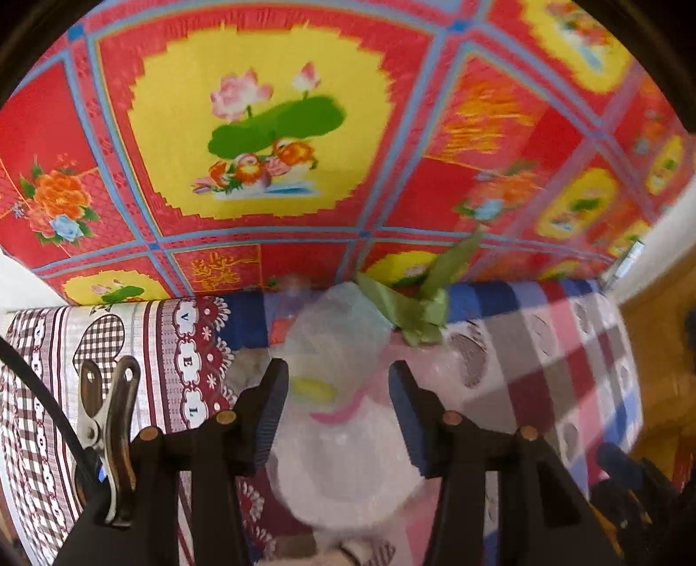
Is the gap between the camera and the bag at [347, 436] smaller than 130 mm? Return a boolean. False
Would you say the surface at [385, 493] sits under 60 mm away from the camera? Return a boolean. False
In this picture, how far from the camera is the surface at [483, 252]? Reply in plain English. The depth of the surface at [483, 252] is 245 mm.
Estimate the distance from the camera to the surface at [563, 317]. Reply in plain English. From the viewpoint of this photo, the surface at [563, 317] is 313 mm away.
So how far away from us is the surface at [455, 80] in this picture? Reply in plain English. The scene depth at the surface at [455, 80] is 89 mm.
the depth at the surface at [353, 151]? Reply in plain English. The surface at [353, 151] sits 122 mm from the camera.
Which lies at the greater depth: the surface at [509, 477] or the surface at [237, 231]? Reply in plain English. Of the surface at [509, 477] and the surface at [237, 231], the one farther from the camera is the surface at [237, 231].
